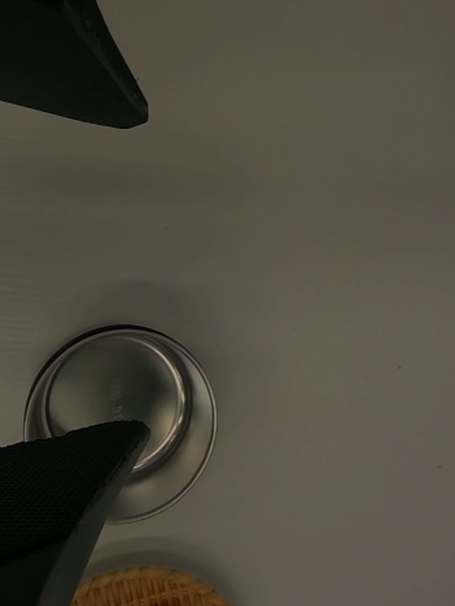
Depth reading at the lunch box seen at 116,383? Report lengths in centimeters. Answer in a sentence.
Along the camera's viewing axis, the lunch box seen at 116,383 is 36.7 cm out.
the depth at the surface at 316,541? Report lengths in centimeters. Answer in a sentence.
The distance between the lens and the surface at 316,541 is 42.8 cm.
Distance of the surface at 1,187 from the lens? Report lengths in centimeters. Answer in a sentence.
In this image, the depth of the surface at 1,187 is roughly 33.9 cm.
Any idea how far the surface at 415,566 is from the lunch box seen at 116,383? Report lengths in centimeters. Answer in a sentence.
Measured point to point, the surface at 415,566 and the lunch box seen at 116,383 are 30.8 cm apart.
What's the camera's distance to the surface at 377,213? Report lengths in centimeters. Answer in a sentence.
The picture puts the surface at 377,213 at a depth of 43.7 cm.
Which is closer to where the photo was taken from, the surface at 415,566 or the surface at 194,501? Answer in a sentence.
Between the surface at 415,566 and the surface at 194,501, the lens is nearest to the surface at 194,501.
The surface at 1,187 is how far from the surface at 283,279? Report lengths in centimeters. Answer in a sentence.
The distance from the surface at 283,279 to the surface at 1,187 is 22.1 cm.
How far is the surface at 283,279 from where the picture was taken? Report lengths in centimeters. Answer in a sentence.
The surface at 283,279 has a depth from the camera of 41.0 cm.
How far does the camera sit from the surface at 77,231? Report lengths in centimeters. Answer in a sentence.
The surface at 77,231 sits 35.7 cm from the camera.
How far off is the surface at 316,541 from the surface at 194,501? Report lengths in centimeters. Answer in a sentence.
From the surface at 194,501 to the surface at 316,541 it is 11.1 cm.
